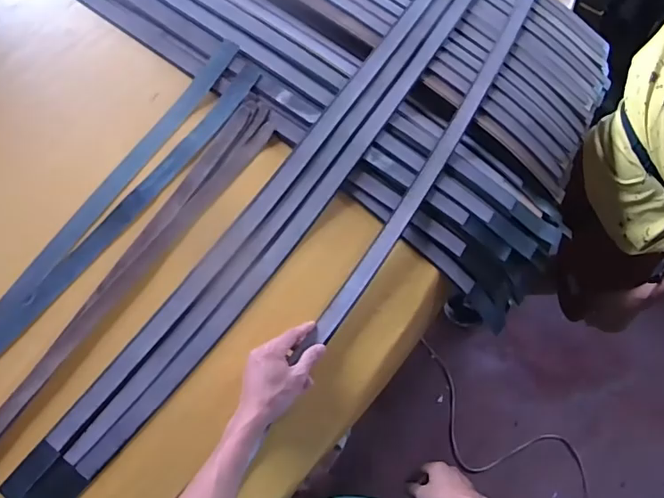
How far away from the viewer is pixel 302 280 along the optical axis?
0.72 metres

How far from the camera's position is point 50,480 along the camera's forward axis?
56.5cm

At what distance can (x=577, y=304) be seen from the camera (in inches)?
42.79

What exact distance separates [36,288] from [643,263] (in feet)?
3.27

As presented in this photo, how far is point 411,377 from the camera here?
1.49 meters

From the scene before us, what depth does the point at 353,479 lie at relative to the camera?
129.6 centimetres

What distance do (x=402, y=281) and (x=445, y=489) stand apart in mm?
290

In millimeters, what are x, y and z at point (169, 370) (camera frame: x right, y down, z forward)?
(-192, 152, 640)

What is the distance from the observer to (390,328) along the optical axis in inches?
28.12

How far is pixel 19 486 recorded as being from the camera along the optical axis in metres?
0.55

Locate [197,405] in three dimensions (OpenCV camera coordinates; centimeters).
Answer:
(-15.6, 19.4, 63.6)

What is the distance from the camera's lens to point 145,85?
76.3 cm

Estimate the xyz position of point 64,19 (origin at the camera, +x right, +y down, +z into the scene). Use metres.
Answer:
(-0.436, -0.376, 0.771)

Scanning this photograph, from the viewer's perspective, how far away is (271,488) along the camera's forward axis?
2.031ft
